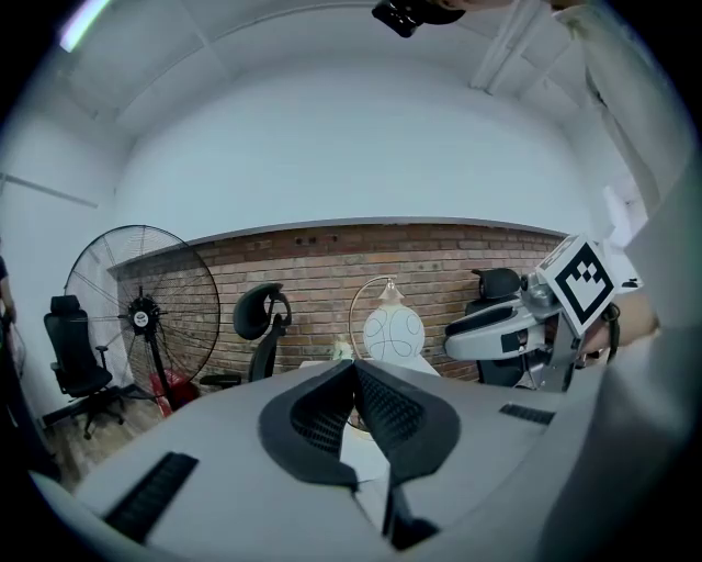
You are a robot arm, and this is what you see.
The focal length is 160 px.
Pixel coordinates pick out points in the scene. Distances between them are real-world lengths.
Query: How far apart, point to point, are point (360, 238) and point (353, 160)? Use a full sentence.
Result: The segment joining point (360, 238) and point (353, 160) has a length of 15.5 in.
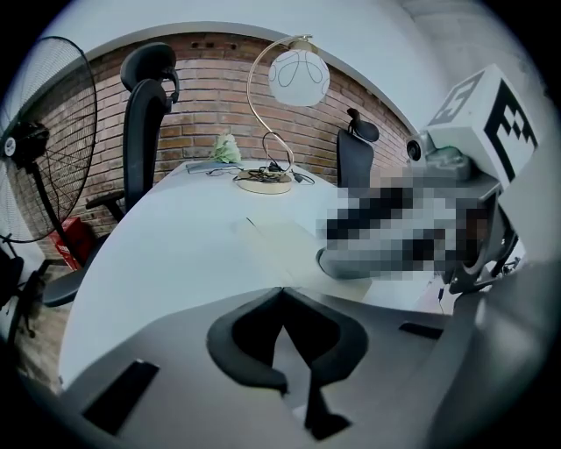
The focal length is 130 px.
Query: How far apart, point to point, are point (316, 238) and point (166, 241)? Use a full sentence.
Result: The segment joining point (316, 238) and point (166, 241) has a length of 8.3 in.
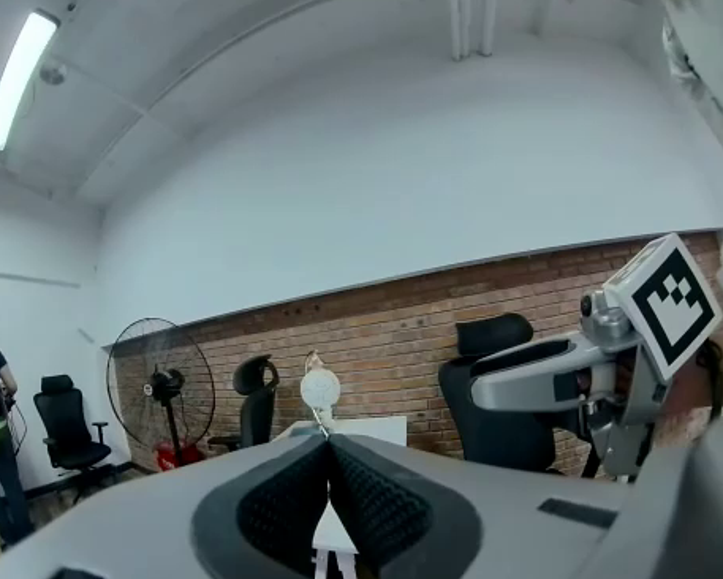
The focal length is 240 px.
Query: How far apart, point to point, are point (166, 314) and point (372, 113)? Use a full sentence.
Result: The segment joining point (166, 314) and point (372, 113) has a length of 74.9 in.
